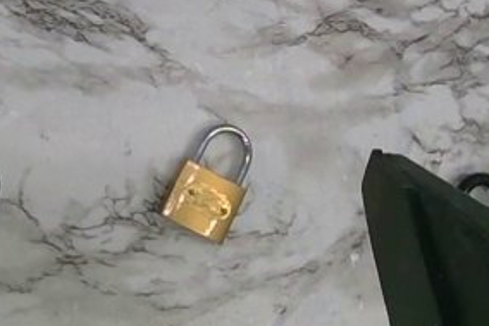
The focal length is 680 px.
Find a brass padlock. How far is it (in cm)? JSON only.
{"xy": [205, 199], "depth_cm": 33.7}
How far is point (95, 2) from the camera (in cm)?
33.5
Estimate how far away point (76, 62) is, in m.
0.330
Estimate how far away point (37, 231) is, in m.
0.319
